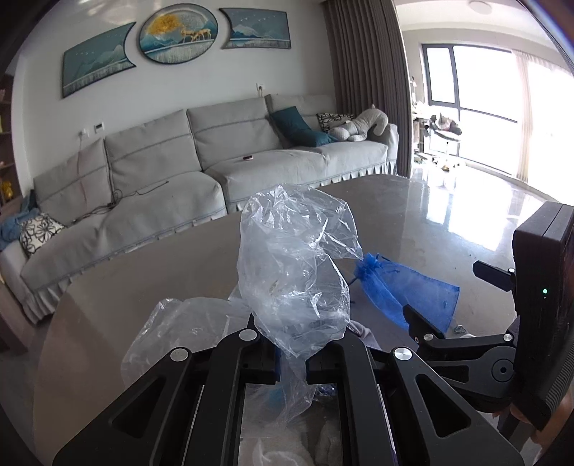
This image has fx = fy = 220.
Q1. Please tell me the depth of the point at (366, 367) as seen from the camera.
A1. Approx. 0.061 m

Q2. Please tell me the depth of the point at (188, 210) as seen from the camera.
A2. Approx. 1.084 m

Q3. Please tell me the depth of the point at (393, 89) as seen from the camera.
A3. Approx. 1.643 m

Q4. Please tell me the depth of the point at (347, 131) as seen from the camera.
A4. Approx. 1.698 m

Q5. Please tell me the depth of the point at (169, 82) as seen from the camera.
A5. Approx. 1.354 m

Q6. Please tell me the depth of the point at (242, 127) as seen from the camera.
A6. Approx. 1.655 m

